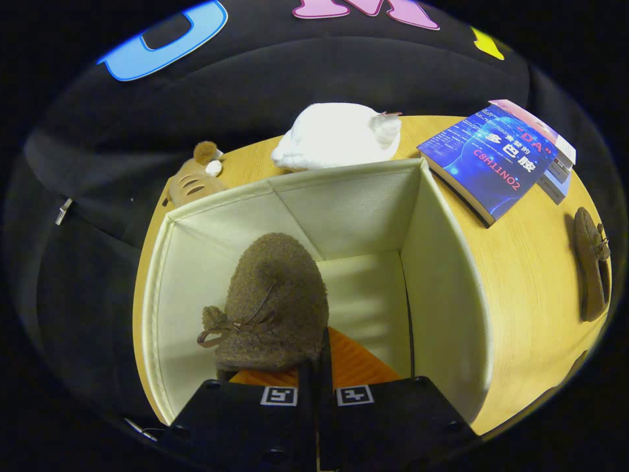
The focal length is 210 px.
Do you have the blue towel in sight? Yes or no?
no
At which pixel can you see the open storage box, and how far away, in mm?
(449, 275), 101mm
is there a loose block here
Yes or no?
no
